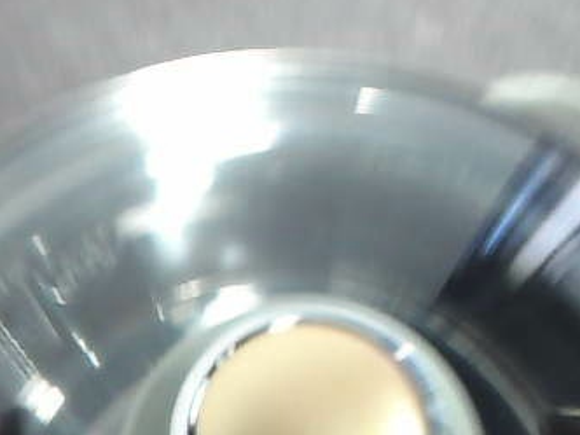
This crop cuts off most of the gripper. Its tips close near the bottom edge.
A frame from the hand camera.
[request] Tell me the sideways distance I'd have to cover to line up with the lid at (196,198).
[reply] 2.7cm to the left
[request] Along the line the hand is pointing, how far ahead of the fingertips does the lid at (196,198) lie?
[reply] 10.7cm
